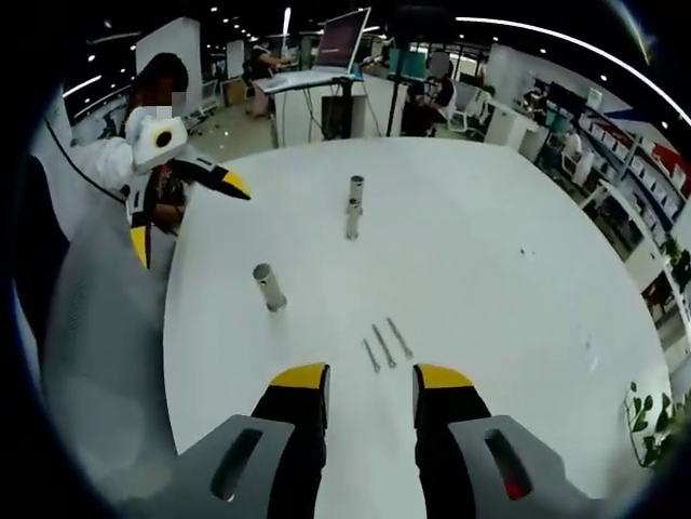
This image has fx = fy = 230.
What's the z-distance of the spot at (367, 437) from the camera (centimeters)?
17.5 cm.

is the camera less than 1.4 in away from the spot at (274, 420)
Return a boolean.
False

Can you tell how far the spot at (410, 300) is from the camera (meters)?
0.275 m.

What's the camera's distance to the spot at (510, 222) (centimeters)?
40.0 cm.

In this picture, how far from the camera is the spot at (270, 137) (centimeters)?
227.7 cm.

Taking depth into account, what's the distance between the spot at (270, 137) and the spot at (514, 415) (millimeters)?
2960 mm.

